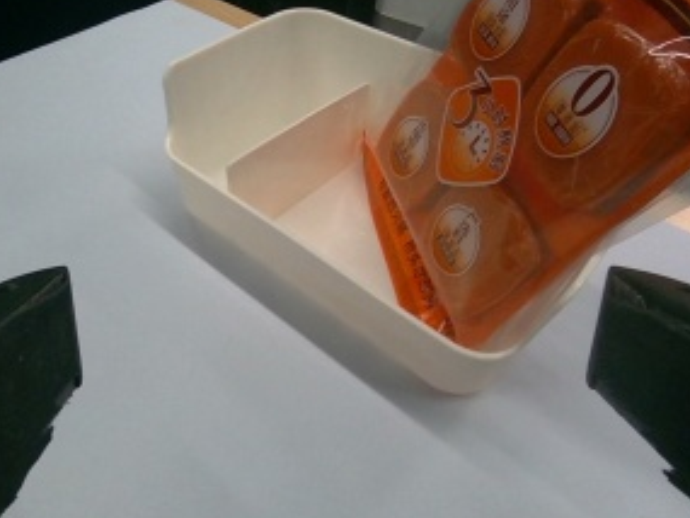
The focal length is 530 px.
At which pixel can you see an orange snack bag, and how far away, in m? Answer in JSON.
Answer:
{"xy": [553, 134], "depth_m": 0.223}

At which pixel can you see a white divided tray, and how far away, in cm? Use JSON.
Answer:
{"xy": [308, 255], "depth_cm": 25.6}

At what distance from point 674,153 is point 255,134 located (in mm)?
251

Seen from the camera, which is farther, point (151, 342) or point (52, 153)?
point (52, 153)

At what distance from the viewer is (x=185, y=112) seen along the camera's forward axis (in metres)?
0.30

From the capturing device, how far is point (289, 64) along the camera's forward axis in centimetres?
35.9

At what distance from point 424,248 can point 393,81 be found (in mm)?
116

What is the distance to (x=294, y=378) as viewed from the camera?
10.56 inches

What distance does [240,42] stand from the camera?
31.8 centimetres

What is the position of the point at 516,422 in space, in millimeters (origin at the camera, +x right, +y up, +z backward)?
(81, -78, -262)

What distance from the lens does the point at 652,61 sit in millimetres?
195

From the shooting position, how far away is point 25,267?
30.2cm

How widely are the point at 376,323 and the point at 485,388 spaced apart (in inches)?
2.33

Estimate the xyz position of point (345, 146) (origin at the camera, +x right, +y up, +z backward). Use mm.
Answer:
(-1, 76, -358)

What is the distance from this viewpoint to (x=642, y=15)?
0.20 meters

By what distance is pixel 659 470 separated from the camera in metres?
0.25

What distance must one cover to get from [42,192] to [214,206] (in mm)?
147

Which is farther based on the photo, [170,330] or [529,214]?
[170,330]

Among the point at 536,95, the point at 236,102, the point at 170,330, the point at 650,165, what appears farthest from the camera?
the point at 236,102
